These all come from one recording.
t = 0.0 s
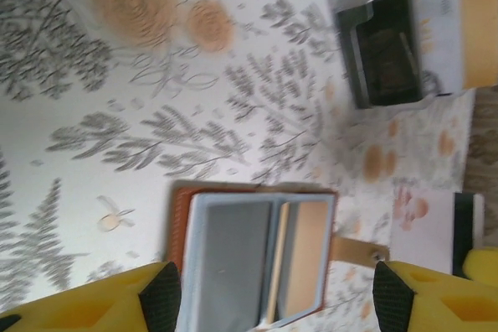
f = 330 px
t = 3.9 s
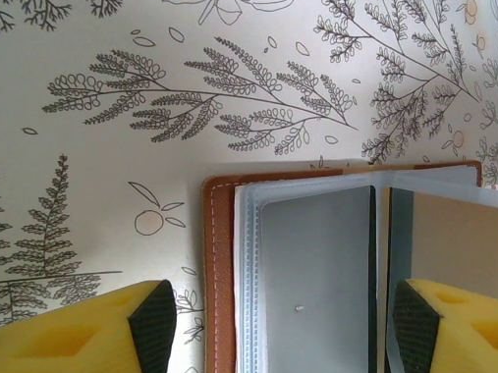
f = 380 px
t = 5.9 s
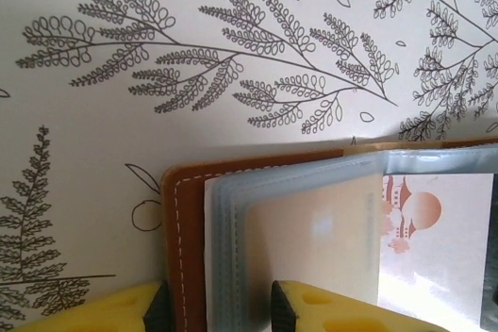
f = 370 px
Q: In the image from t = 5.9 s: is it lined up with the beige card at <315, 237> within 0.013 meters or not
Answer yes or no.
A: No
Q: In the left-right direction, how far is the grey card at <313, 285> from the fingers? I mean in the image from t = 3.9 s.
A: Right by 0.01 meters
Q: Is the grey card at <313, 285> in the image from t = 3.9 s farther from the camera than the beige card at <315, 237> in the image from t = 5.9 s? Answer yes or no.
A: Yes
